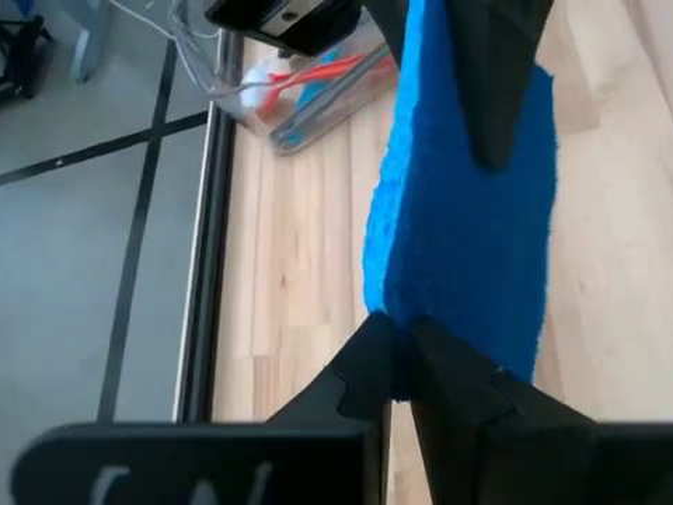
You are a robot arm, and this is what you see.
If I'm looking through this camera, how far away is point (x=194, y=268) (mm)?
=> roughly 433 mm
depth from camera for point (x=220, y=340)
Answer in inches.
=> roughly 16.0 in
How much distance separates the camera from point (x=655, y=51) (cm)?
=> roughly 34.5 cm
